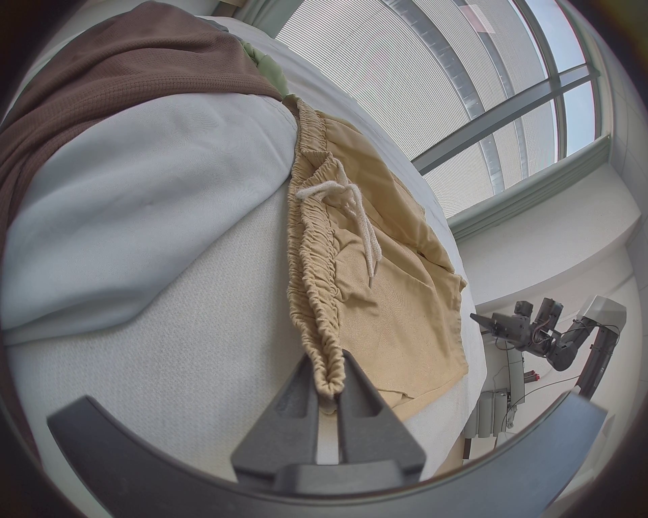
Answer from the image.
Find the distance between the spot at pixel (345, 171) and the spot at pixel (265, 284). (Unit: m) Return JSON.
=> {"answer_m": 0.150}
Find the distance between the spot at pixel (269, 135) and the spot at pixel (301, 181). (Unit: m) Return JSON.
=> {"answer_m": 0.048}
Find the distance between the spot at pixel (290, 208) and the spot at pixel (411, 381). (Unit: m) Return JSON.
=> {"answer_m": 0.210}
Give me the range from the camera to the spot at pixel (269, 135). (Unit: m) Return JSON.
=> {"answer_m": 0.120}
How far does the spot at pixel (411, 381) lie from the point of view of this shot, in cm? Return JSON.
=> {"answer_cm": 15.2}
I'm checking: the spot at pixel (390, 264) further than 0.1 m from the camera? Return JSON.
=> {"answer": true}
